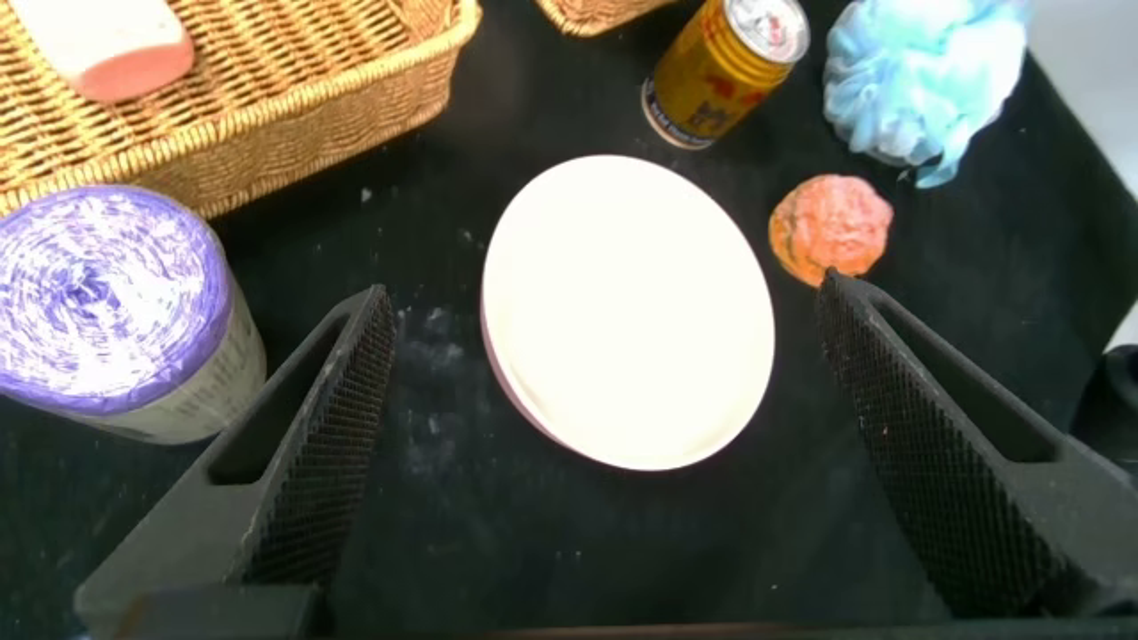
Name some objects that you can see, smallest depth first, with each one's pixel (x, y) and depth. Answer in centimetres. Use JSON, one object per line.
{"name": "purple roll", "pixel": [121, 308], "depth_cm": 15.1}
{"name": "white pink bottle", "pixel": [107, 50], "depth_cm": 23.5}
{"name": "wicker basket", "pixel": [278, 93], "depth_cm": 29.2}
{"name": "yellow beverage can", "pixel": [729, 56], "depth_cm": 32.4}
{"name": "white round plate", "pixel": [626, 315], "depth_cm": 32.5}
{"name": "orange crumpled ball", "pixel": [841, 223], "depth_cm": 37.0}

